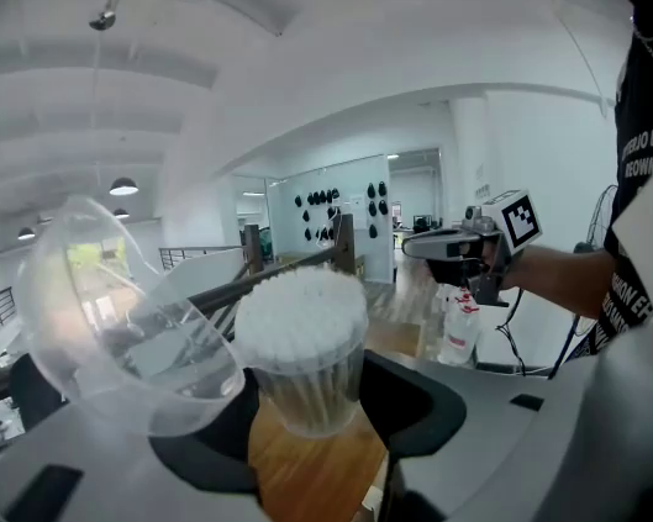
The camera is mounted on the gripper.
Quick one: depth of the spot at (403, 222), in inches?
The depth is 266.4 inches.
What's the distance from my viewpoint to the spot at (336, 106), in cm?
About 133.8 centimeters.
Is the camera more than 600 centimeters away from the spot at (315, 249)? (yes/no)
No
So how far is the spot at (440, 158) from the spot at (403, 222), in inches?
I get 167.6 inches.
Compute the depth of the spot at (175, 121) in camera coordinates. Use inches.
It's roughly 101.3 inches from the lens.
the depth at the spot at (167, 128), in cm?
Close to 251.9 centimeters.
